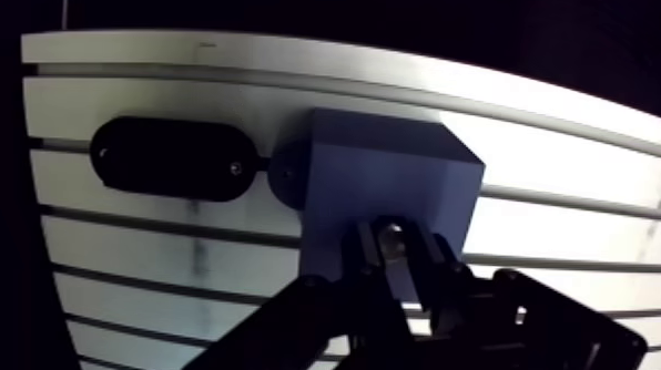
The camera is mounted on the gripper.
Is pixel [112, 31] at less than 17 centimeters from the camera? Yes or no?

No

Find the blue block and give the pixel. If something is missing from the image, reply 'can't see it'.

[387, 180]

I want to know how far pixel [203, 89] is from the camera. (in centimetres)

22.7 centimeters

